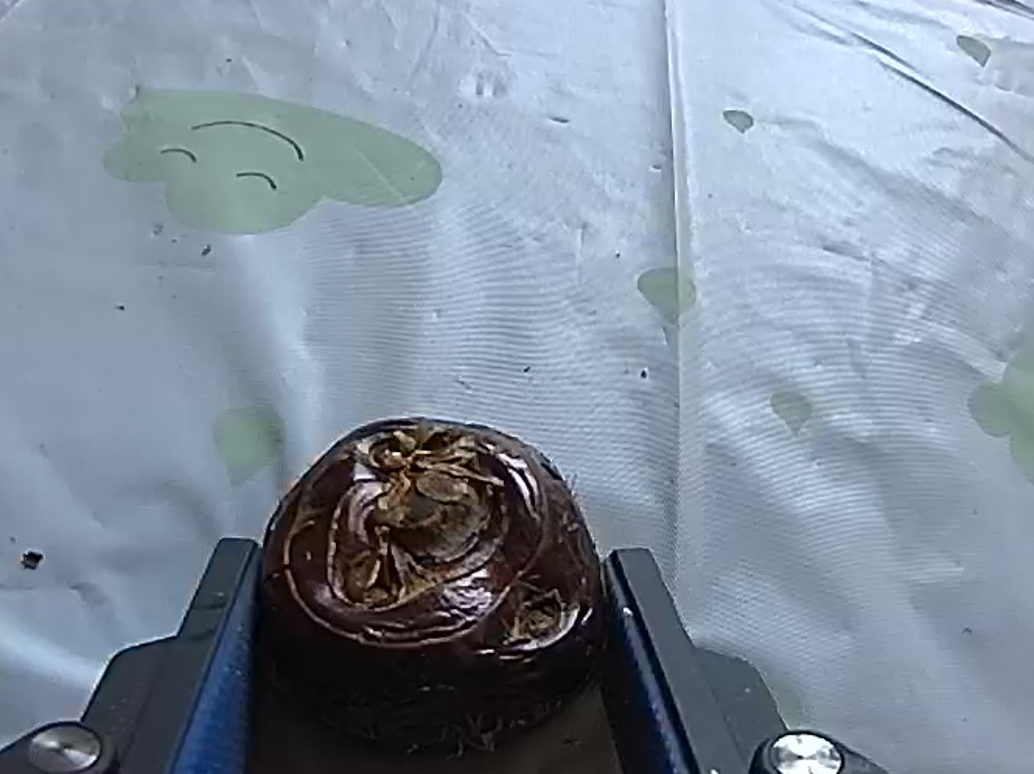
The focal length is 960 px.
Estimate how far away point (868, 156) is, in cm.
20.0
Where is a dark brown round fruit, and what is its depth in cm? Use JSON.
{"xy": [433, 572], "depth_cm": 10.4}
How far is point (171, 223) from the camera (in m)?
0.171
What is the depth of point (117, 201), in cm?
17.4
